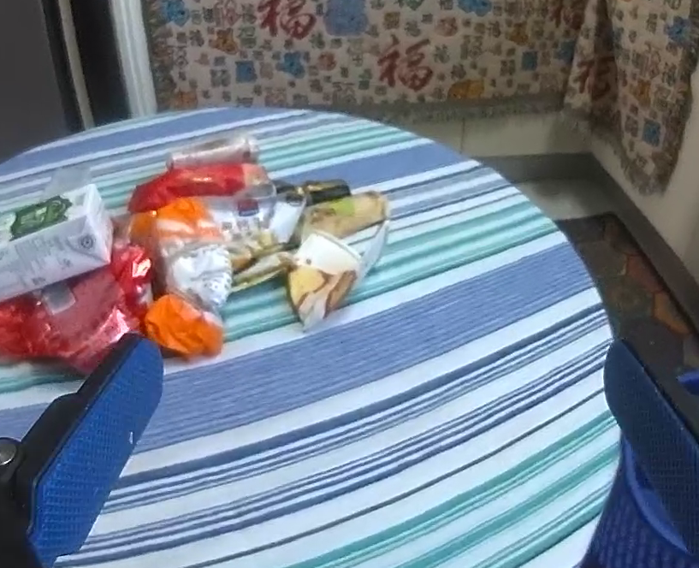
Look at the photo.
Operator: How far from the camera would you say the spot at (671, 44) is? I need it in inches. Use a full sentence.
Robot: From where the picture was taken, the spot at (671, 44) is about 28.4 in away.
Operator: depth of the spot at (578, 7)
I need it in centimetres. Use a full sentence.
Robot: The z-distance from the camera to the spot at (578, 7) is 92.5 cm.
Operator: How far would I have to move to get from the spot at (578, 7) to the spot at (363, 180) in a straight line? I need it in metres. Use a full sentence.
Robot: The direct distance between the spot at (578, 7) and the spot at (363, 180) works out to 0.807 m.
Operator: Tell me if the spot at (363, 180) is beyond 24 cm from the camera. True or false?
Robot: true
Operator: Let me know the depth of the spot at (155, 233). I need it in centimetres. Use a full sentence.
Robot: The distance between the lens and the spot at (155, 233) is 32.4 cm.
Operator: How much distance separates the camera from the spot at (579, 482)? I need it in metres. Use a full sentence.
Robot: The spot at (579, 482) appears at a camera distance of 0.242 m.
